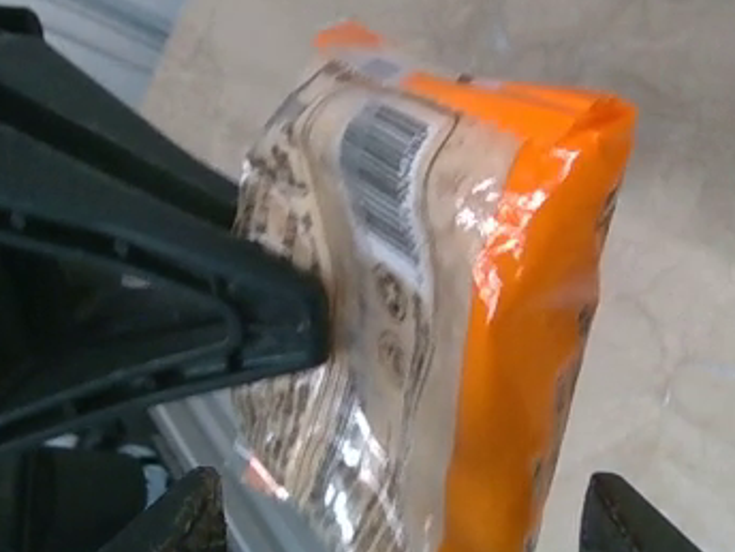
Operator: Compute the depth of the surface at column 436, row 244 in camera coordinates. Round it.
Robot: That's 9 cm.
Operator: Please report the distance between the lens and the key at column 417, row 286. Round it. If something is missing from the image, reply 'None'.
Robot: None
